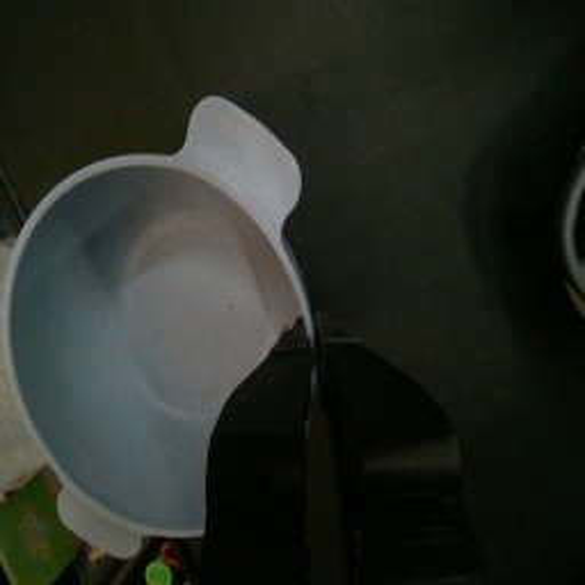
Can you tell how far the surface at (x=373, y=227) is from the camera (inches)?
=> 7.4 in
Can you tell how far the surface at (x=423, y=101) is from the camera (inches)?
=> 6.8 in
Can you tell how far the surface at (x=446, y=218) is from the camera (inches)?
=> 7.2 in
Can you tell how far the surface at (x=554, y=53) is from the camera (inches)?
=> 6.5 in
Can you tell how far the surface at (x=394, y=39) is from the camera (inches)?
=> 6.7 in
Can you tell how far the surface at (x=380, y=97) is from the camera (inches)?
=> 6.9 in
